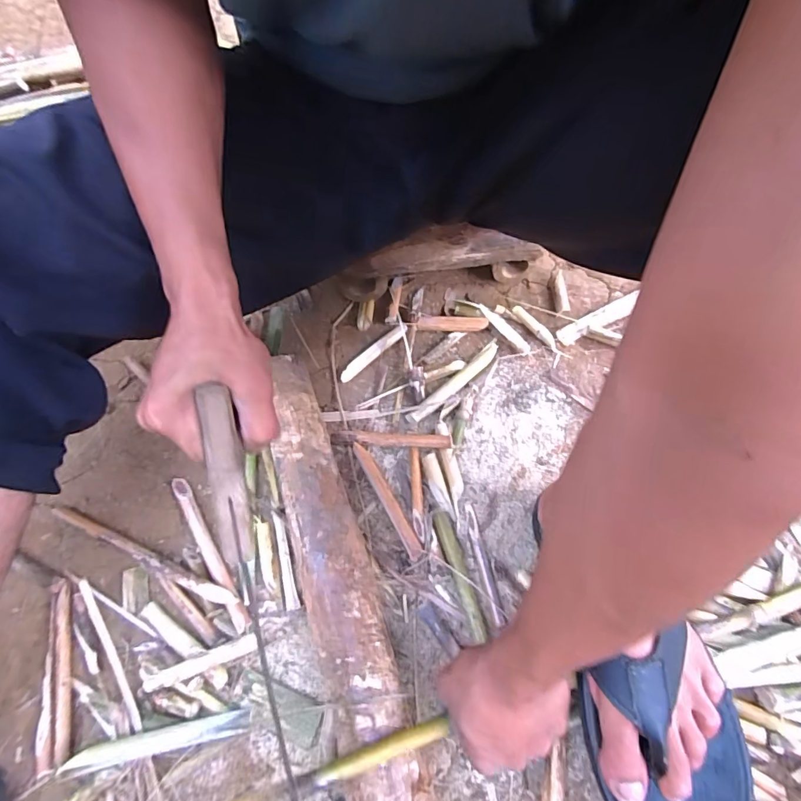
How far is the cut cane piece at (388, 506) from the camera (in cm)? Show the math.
Endpoints: (356, 442), (419, 558)
Actual size ≈ 13.8 cm
Size in the image = √((419 - 356)² + (558 - 442)²) = 132 px
Focal length ≈ 460 px
Depth = focal length × actual size / size in the image = 460 × 13.8 / 132 = 48.1 cm
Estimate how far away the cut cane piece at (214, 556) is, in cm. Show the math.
Endpoints: (175, 478), (245, 631)
Actual size ≈ 16.9 cm
Size in the image = √((245 - 175)² + (631 - 478)²) = 168 px
Depth = focal length × actual size / size in the image = 460 × 16.9 / 168 = 46.3 cm
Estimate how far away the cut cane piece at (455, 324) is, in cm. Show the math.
Endpoints: (413, 323), (488, 325)
Actual size ≈ 9.3 cm
Size in the image = √((488 - 413)² + (325 - 323)²) = 75 px
Depth = focal length × actual size / size in the image = 460 × 9.3 / 75 = 57.0 cm
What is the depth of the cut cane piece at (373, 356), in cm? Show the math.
Endpoints: (339, 379), (406, 325)
Actual size ≈ 10.4 cm
Size in the image = √((406 - 339)² + (379 - 325)²) = 86 px
Depth = focal length × actual size / size in the image = 460 × 10.4 / 86 = 55.6 cm
